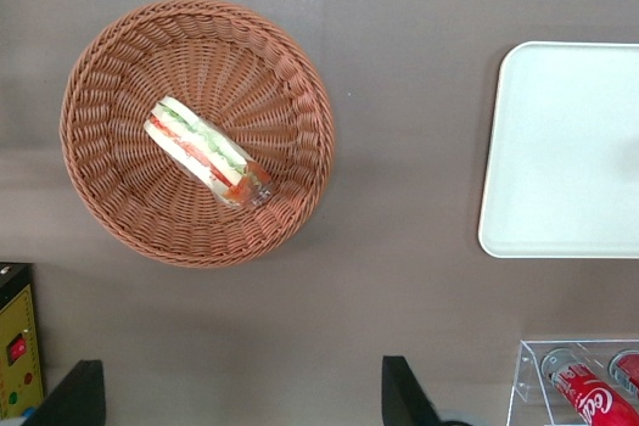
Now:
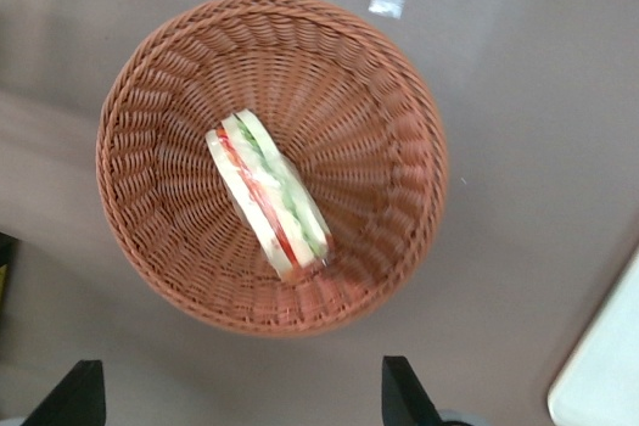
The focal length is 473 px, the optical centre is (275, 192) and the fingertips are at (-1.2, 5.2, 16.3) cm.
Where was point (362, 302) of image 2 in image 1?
[301, 208]
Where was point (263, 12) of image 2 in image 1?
[149, 20]
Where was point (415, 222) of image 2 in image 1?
[317, 134]
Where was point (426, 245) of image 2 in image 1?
[330, 147]
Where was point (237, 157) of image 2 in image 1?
[170, 131]
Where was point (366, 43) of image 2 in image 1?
[230, 16]
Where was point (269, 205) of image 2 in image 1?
[200, 154]
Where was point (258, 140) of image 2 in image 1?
[181, 114]
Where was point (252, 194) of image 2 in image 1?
[187, 152]
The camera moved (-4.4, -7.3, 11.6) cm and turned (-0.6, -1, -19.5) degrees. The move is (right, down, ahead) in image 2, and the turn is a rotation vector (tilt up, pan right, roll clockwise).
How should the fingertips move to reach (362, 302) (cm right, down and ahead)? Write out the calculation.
Match in image 1: (301, 208)
Lens distortion: small
Without the rotation = (301, 208) rotated by (0.6, 1, 19.5) degrees = (303, 212)
Shift in y = 212 - 302 = -90 px
Pixels from centre = 212 - 192 = 20 px
Depth = (focal length * move down - pixels from centre * move ahead) / shift = (473 * (-7.3) - 20 * 11.6) / (-90) = (-3452.9 - 232) / (-90) = -3684.9 / (-90) = 40.9 cm
Right of the camera = (x - centre x) * depth / focal length = (362 - 275) * 40.9 / 473 = 7.5 cm
Down from the camera = (y - centre y) * depth / focal length = (302 - 192) * 40.9 / 473 = 9.5 cm
Offset = (right, down, depth) - fingertips = (7.5, 9.5, 40.9) - (-1.2, 5.2, 16.3) = (8.7, 4.3, 24.6) cm
Would the fingertips close on that exact spot? no
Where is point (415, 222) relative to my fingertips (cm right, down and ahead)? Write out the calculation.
Match in image 1: (317, 134)
Lens distortion: small
Without the rotation = (317, 134) rotated by (0.6, 1, 19.5) degrees = (343, 148)
Shift in y = 148 - 222 = -74 px
Pixels from centre = 148 - 192 = -44 px
Depth = (focal length * move down - pixels from centre * move ahead) / shift = (473 * (-7.3) - (-44) * 11.6) / (-74) = (-3452.9 - (-510.4)) / (-74) = -2942.5 / (-74) = 39.8 cm
Right of the camera = (x - centre x) * depth / focal length = (415 - 275) * 39.8 / 473 = 11.8 cm
Down from the camera = (y - centre y) * depth / focal length = (222 - 192) * 39.8 / 473 = 2.5 cm
Offset = (right, down, depth) - fingertips = (11.8, 2.5, 39.8) - (-1.2, 5.2, 16.3) = (13.0, -2.7, 23.5) cm
Would the fingertips close on that exact spot? no
